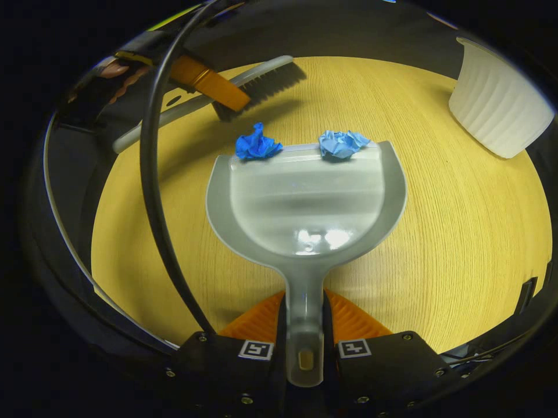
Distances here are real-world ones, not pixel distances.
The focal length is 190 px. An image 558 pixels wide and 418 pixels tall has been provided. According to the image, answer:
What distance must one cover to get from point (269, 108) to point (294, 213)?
0.203m

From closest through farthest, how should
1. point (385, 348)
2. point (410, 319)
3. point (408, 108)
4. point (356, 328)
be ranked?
point (385, 348)
point (356, 328)
point (410, 319)
point (408, 108)

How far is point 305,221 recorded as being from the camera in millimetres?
172

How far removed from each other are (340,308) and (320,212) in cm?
9.7

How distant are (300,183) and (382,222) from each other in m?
0.087

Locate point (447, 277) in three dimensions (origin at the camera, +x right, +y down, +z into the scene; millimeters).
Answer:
(174, 76, 128)

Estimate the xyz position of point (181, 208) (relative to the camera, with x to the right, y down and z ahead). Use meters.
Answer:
(-0.126, -0.004, 0.225)

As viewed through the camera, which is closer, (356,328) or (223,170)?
(356,328)

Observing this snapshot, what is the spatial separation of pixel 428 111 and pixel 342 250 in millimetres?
296

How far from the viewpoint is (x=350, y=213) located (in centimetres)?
16.5

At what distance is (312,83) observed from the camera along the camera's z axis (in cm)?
26.1

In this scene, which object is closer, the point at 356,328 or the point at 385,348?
the point at 385,348

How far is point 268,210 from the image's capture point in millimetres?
184

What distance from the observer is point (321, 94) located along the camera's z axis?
24.6cm

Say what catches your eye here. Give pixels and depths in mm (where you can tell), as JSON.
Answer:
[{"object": "dustpan", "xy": [304, 209], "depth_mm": 176}, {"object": "pale blue wad", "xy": [341, 143], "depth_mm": 176}, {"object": "darker blue wad", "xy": [257, 146], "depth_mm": 194}, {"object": "counter", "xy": [453, 232], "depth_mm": 143}, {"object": "white garbage bin", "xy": [496, 107]}]

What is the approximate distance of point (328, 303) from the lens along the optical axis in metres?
0.112

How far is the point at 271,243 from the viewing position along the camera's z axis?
17.2cm

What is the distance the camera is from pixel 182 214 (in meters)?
0.221
